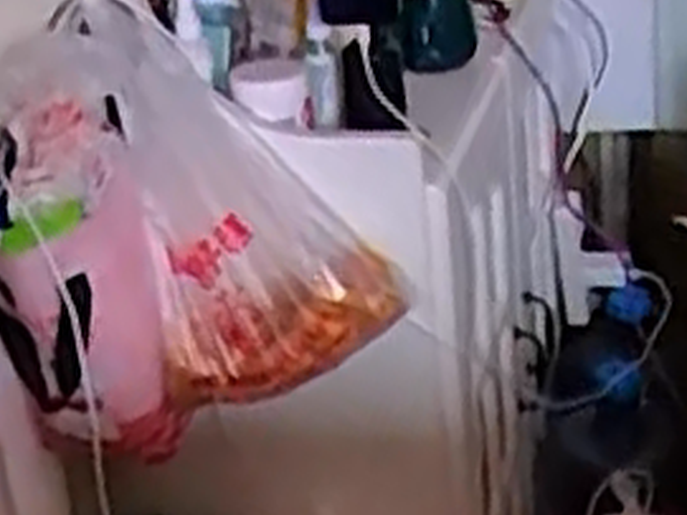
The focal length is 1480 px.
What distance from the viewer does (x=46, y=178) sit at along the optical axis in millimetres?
1181

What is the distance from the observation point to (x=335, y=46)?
140.7 centimetres

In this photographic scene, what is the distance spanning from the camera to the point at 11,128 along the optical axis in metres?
1.21

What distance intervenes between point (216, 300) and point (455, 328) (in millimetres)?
224

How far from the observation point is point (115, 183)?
3.857 feet

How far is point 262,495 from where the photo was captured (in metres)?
1.40

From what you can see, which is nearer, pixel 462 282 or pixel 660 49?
pixel 462 282

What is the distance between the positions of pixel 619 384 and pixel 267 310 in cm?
75.5

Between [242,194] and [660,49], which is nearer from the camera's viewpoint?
[242,194]

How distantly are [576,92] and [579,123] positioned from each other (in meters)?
0.04

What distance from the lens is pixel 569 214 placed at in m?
1.93

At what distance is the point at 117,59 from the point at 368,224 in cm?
26.4

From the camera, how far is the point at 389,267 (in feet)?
4.18

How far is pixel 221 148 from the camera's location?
1260 mm

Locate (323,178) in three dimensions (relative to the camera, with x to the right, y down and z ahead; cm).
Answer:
(-1.8, -7.1, 134.5)

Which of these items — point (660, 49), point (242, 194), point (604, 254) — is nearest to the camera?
point (242, 194)

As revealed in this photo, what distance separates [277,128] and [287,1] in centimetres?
20.1

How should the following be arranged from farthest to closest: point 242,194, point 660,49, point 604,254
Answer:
1. point 660,49
2. point 604,254
3. point 242,194

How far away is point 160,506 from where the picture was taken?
1.44 m

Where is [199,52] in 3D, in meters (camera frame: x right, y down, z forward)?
(-0.130, -0.186, 1.359)

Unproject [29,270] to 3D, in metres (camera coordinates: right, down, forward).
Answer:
(-0.246, 0.010, 1.184)

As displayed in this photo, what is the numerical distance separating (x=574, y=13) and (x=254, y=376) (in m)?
0.96
